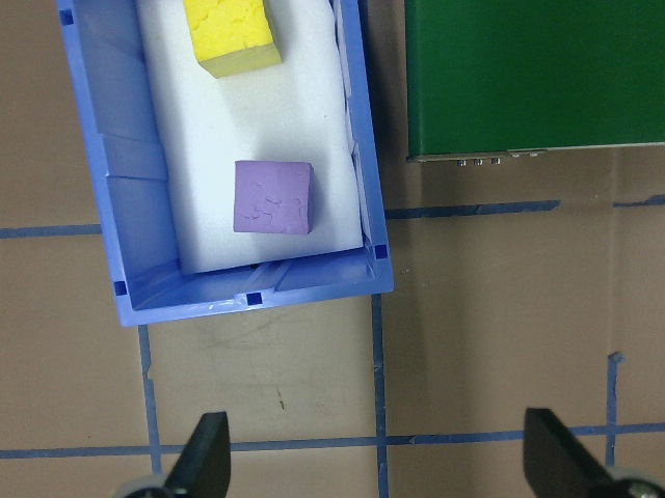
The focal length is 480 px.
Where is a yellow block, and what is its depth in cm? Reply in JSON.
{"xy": [232, 35], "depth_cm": 36.5}
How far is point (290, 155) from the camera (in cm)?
43.2
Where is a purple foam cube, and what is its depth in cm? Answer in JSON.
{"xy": [271, 204], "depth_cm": 39.0}
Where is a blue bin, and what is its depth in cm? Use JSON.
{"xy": [153, 293], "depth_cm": 37.6}
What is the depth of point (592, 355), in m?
0.485
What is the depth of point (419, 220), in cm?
47.2
